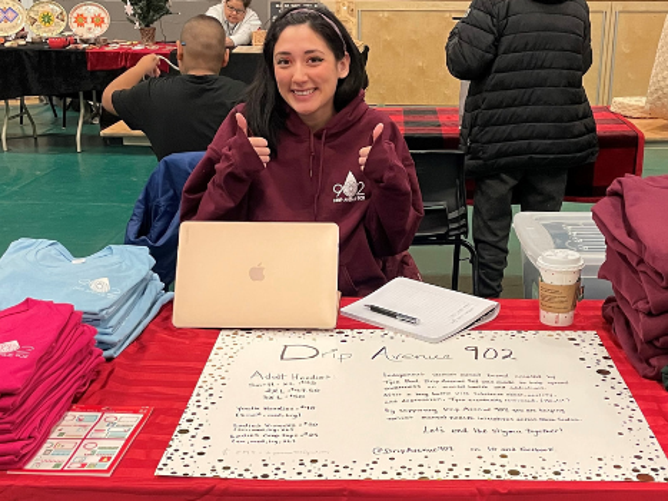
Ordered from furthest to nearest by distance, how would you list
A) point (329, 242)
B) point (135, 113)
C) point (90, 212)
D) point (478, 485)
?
point (90, 212), point (135, 113), point (329, 242), point (478, 485)

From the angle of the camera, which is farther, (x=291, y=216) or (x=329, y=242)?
(x=291, y=216)

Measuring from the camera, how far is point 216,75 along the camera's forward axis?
3.74m

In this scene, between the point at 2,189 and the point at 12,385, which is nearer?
the point at 12,385

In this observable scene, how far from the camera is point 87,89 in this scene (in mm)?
7187

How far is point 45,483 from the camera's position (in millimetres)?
1097

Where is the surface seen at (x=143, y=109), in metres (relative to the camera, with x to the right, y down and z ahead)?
(-0.80, -0.60, 3.55)

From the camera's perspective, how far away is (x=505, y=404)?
3.97 ft

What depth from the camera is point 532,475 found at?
1048 millimetres

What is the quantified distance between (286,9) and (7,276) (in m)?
0.93

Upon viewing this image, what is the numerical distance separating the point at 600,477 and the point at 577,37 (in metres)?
2.14

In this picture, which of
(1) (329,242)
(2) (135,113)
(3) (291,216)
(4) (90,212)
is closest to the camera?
(1) (329,242)

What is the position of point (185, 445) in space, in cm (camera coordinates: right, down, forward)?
(-21, 27, 116)

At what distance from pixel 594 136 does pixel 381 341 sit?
6.26 feet

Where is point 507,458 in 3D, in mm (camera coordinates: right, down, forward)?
(232, 279, 1084)

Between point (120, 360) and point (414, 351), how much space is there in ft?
1.66

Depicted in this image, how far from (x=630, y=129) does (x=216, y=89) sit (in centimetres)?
177

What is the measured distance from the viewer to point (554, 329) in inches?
59.4

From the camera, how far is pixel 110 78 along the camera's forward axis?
23.6ft

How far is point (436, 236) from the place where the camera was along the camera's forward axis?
3073mm

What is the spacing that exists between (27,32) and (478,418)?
7493mm

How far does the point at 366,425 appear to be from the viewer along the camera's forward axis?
1.18 m

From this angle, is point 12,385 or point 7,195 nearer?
point 12,385
